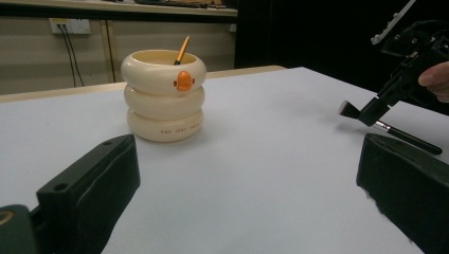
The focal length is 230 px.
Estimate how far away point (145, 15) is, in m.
1.049
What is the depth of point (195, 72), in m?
0.268
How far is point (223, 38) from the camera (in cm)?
186.4
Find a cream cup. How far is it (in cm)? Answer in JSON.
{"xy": [163, 98], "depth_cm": 26.4}
